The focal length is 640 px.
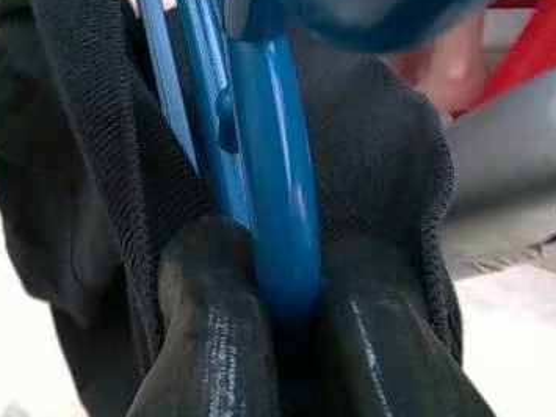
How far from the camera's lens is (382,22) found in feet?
0.230

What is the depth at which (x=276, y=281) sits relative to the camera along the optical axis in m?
0.078

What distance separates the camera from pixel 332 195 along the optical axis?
126 millimetres

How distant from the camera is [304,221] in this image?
79 mm

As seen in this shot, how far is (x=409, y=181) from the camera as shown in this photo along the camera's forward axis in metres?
0.118

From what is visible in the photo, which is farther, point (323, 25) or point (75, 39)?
point (75, 39)

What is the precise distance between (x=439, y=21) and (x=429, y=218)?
43 mm

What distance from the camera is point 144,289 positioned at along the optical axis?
0.099m

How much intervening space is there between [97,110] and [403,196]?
0.057 metres

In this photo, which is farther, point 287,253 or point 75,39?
point 75,39

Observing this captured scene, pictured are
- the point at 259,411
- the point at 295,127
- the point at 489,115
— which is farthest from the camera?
the point at 489,115

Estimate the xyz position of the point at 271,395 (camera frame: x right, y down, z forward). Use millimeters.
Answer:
(-1, 19, 63)

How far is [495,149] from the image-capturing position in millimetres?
324

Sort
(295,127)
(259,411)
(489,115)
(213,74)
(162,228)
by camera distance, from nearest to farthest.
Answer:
(259,411) → (295,127) → (162,228) → (213,74) → (489,115)

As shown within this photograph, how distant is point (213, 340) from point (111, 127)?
0.059 metres

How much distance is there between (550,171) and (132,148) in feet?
0.831

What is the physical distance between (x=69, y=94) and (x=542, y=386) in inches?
44.79

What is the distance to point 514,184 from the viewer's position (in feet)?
1.048

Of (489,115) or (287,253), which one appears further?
(489,115)

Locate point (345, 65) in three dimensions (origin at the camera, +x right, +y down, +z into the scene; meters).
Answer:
(0.014, -0.031, 0.142)

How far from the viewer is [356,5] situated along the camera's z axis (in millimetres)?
70

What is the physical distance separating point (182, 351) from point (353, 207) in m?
0.064

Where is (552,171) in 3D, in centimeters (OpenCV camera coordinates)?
(12.9, -1.7, 31.0)
